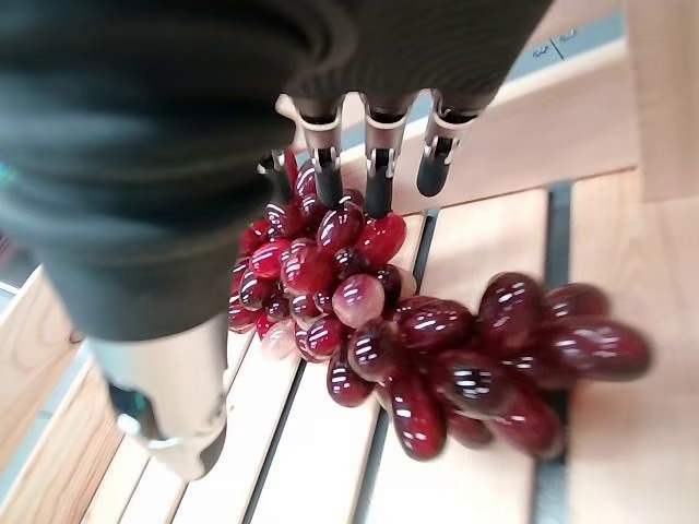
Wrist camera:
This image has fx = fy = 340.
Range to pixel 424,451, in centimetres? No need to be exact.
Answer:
13 cm
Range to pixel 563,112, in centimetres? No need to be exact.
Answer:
16 cm
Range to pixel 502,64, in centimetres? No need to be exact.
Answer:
7 cm
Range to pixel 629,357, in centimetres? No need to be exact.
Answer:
10 cm
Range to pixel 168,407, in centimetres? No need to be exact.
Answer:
7 cm
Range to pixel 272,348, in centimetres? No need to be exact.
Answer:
22 cm
